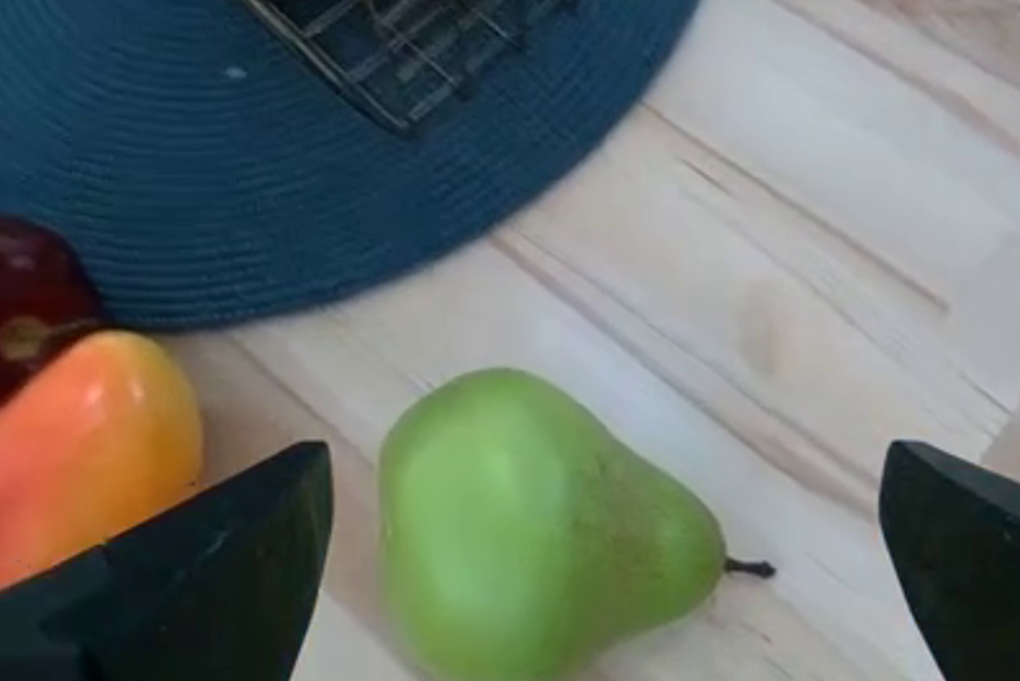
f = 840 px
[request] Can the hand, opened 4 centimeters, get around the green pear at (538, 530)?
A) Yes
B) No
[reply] B) No
